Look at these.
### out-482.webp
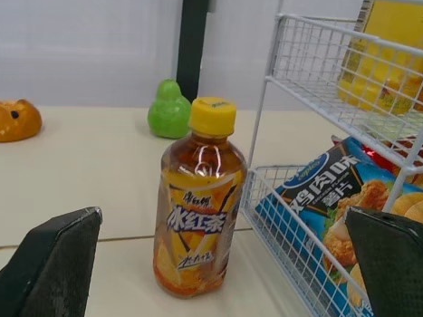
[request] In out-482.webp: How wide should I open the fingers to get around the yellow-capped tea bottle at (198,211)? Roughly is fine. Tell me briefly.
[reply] Roughly 58 mm.
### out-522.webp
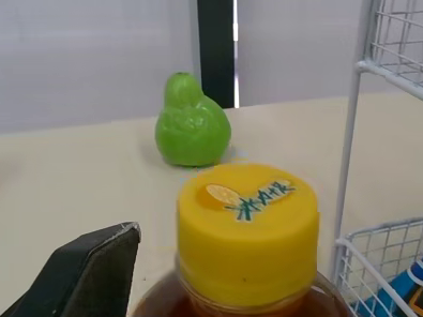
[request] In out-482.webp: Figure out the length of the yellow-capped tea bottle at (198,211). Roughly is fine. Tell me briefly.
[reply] It comes to about 155 mm.
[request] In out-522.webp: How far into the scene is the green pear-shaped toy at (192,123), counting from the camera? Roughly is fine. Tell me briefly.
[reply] 398 mm.
